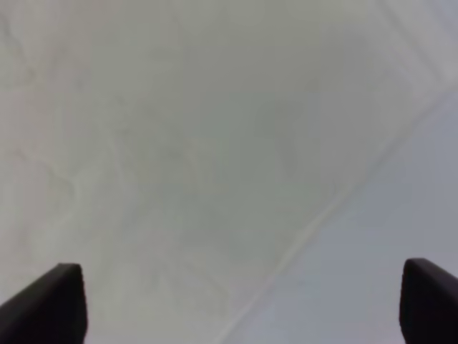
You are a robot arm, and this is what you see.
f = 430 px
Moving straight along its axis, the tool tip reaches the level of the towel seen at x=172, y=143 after 10.4 cm.
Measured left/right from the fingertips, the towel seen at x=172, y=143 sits 2.8 cm to the left.
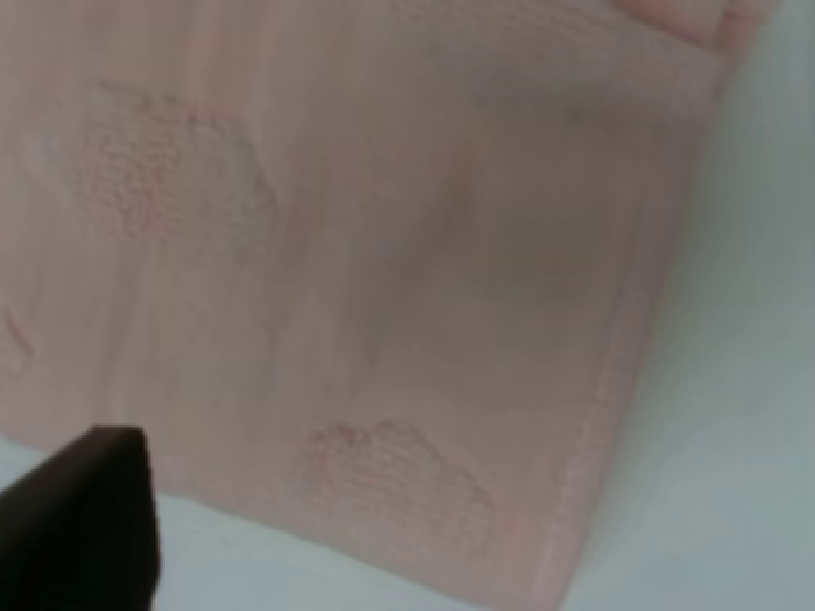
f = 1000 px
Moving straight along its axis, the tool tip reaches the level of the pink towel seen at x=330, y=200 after 5.8 cm.
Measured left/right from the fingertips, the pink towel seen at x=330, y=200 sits 2.9 cm to the left.
